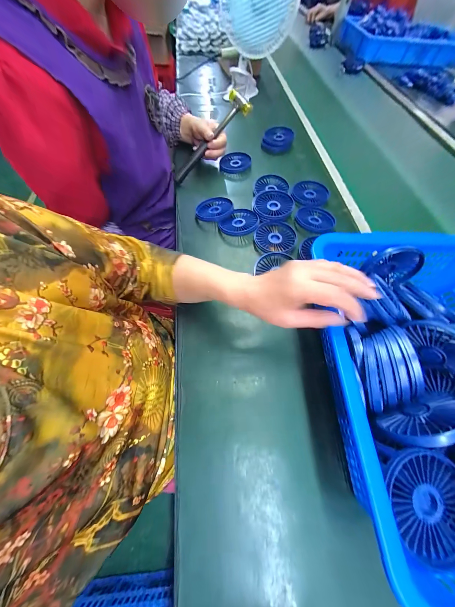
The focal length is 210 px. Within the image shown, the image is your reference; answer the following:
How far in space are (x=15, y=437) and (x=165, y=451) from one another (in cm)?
20.3

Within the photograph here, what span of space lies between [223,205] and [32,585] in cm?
57.1

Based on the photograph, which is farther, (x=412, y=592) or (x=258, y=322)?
(x=258, y=322)

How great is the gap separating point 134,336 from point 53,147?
0.336 metres

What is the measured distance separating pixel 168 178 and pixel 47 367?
1.793 ft

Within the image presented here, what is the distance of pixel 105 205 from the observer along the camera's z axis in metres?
0.475

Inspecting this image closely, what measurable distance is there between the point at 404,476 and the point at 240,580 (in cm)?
20.7

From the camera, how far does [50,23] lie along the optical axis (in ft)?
0.851

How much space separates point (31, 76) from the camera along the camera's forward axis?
0.847 ft

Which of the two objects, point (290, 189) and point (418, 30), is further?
point (418, 30)

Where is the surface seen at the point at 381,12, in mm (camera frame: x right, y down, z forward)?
(746, -1415, 1015)

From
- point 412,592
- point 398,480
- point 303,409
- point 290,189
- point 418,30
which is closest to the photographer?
point 412,592

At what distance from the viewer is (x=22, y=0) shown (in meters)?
0.243

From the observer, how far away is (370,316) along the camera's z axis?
0.304 metres

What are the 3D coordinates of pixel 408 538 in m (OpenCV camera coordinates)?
(0.159, 0.207, 0.184)

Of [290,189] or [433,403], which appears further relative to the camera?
[290,189]

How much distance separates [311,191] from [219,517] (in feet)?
2.058

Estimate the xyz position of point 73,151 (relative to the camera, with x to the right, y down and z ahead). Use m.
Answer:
(-0.251, -0.247, 0.339)

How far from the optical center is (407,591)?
15.5 centimetres

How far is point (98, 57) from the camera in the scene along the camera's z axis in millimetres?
317

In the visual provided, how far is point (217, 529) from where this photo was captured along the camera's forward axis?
0.799ft

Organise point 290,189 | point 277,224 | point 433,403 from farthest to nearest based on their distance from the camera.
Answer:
point 290,189 → point 277,224 → point 433,403

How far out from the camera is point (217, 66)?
81.6cm
